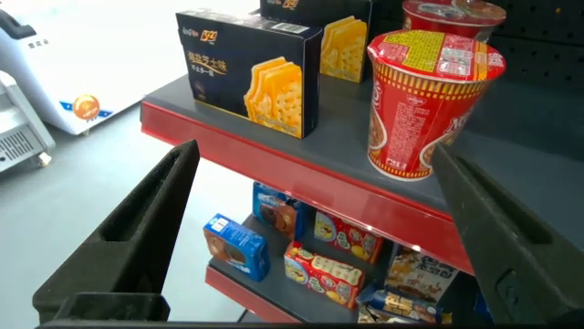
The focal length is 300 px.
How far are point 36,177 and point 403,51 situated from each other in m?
2.212

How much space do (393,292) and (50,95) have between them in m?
2.227

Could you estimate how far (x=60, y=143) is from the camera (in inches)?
78.30

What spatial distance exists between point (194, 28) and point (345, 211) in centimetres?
24.9

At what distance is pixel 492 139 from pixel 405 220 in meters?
0.149

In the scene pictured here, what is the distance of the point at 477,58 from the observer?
0.687ft

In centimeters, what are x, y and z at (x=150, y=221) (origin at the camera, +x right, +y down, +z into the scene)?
(-4.0, 1.5, 8.5)

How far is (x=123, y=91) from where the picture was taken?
219.5 cm

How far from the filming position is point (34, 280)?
1.279 meters

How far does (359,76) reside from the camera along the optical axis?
410mm

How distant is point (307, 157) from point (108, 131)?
2191mm

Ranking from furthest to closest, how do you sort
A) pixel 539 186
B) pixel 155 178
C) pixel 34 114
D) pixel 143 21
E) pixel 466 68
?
1. pixel 143 21
2. pixel 34 114
3. pixel 539 186
4. pixel 466 68
5. pixel 155 178

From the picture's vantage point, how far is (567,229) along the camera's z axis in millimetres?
226

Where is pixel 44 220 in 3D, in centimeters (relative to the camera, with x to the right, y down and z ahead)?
(-126.8, 26.3, 151.3)

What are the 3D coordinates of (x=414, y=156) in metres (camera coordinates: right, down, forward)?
(0.102, -0.010, 0.245)

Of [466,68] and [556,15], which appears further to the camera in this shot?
[556,15]

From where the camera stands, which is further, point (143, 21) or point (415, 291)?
point (143, 21)

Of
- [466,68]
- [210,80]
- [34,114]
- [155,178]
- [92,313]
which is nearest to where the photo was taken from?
[92,313]

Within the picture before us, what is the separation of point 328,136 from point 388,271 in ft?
1.247

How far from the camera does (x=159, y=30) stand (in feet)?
7.589

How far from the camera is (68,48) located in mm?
1839

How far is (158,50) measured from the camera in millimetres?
2349

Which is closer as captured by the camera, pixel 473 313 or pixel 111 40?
pixel 473 313
